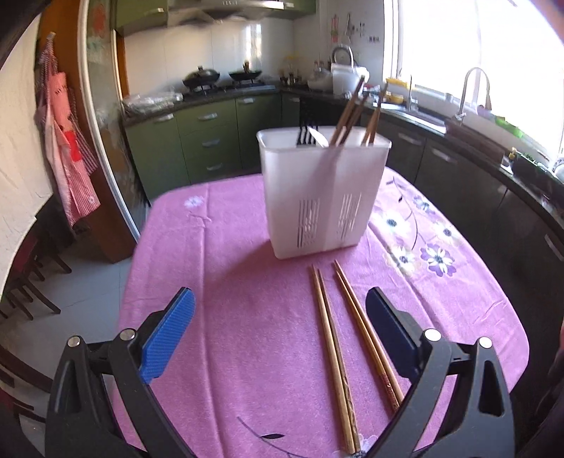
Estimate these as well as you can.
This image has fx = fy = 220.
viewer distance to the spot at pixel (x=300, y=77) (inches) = 68.7
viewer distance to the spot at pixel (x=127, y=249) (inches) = 45.5
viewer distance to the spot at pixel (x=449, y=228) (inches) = 13.1
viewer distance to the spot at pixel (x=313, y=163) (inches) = 7.9
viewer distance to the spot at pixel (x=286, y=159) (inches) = 7.6
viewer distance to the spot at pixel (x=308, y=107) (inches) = 52.3
